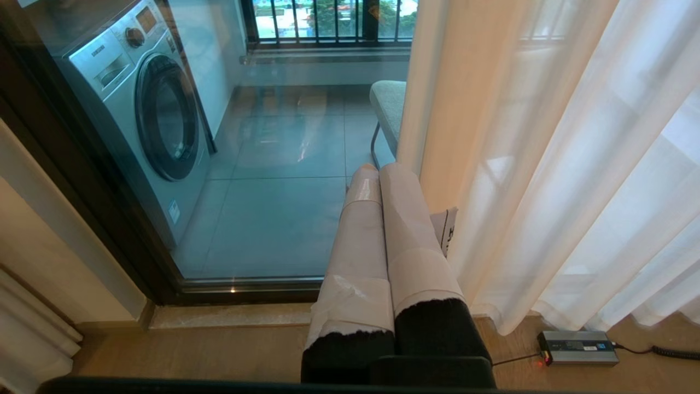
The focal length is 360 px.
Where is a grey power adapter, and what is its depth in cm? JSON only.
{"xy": [578, 347], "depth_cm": 118.4}
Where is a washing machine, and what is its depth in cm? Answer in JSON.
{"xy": [147, 114], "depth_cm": 79.0}
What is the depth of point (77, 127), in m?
0.780
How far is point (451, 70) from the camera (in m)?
0.492
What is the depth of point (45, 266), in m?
0.973
